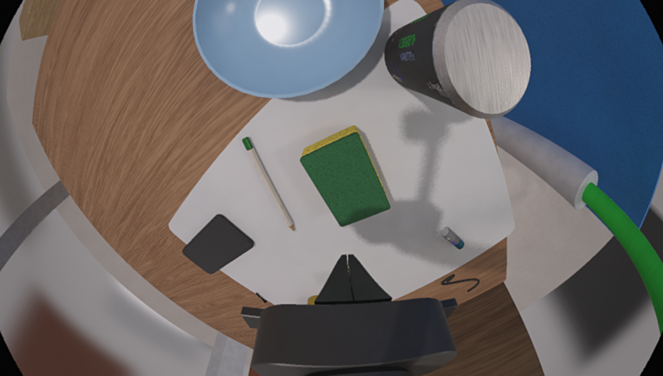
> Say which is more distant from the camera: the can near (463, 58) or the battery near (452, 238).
The battery lies farther out.
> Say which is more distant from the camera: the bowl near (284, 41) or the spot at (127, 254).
The spot at (127, 254) lies farther out.
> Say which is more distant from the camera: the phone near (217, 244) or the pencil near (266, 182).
The phone lies farther out.
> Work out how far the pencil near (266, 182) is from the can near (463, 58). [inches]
Approximately 8.7 in.
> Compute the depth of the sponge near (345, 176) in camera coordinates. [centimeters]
21.7 cm, roughly.
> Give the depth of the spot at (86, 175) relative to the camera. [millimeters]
The depth is 256 mm.
